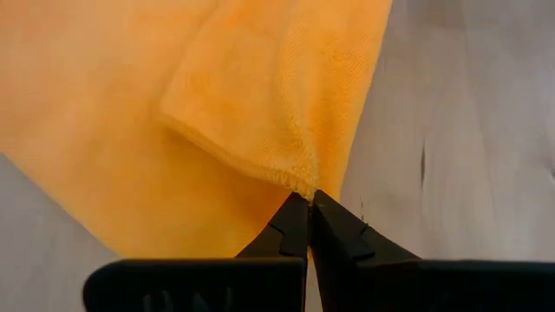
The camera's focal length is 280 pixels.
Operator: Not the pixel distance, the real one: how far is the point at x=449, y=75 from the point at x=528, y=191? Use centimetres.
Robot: 9.0 centimetres
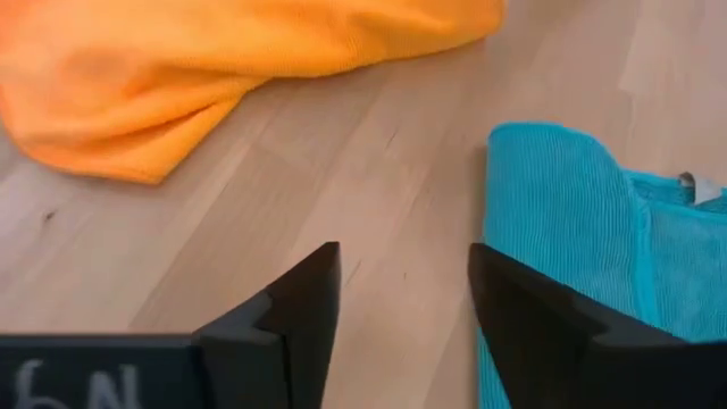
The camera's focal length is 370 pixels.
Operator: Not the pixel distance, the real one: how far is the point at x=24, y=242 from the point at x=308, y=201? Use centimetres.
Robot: 13.6 centimetres
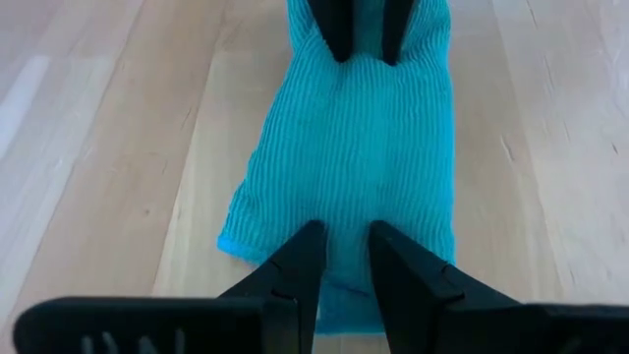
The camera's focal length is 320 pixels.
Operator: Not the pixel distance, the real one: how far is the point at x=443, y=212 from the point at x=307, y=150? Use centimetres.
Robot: 5.4 centimetres
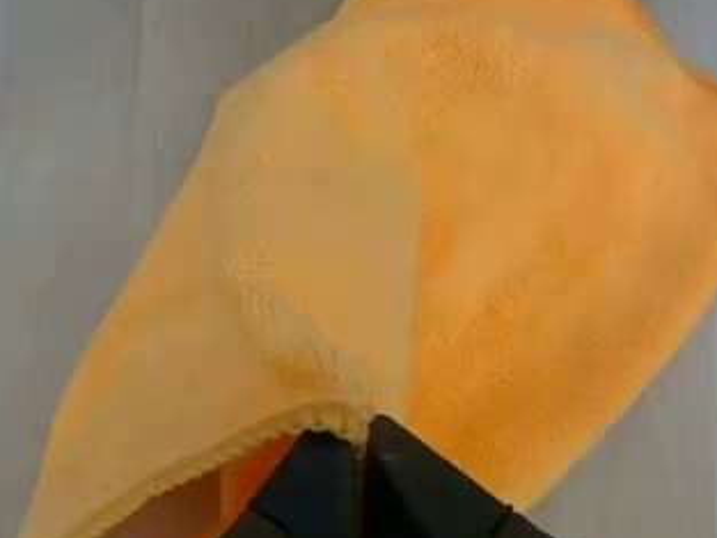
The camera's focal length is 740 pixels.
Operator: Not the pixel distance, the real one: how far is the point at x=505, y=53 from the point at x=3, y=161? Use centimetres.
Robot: 16.4 centimetres
